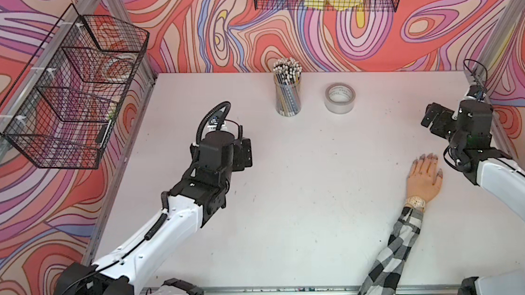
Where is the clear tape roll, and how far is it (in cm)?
(338, 97), 115.1 cm
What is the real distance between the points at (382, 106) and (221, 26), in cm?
59.3
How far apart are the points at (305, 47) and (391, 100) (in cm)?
34.3
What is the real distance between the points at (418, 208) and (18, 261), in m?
0.88
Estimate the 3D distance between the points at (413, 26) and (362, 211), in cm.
61.8
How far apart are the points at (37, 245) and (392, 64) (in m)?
1.13
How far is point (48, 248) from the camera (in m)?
0.77
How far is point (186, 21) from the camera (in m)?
1.10
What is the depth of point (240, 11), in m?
1.09
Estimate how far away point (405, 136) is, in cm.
106.2
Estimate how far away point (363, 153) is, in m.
1.02
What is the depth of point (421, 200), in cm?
87.4
